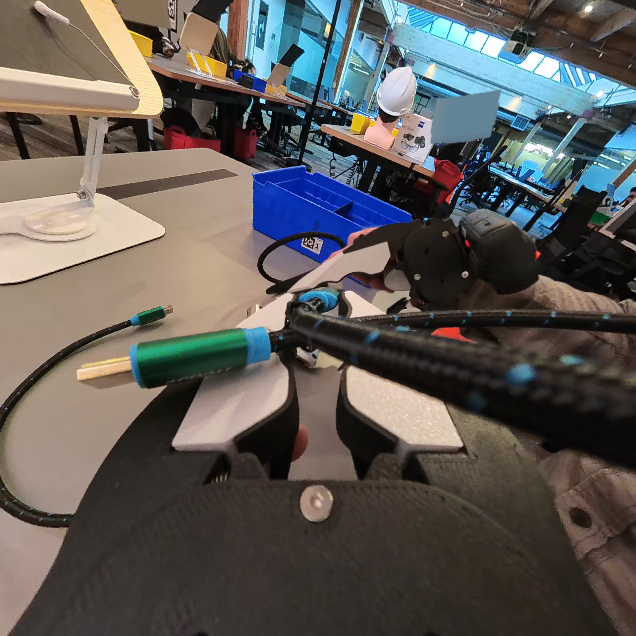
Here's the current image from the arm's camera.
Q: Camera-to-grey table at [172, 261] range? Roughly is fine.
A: 39 centimeters
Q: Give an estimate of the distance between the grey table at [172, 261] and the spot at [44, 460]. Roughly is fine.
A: 27 centimeters
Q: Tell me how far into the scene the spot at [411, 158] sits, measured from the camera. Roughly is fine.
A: 180 centimeters
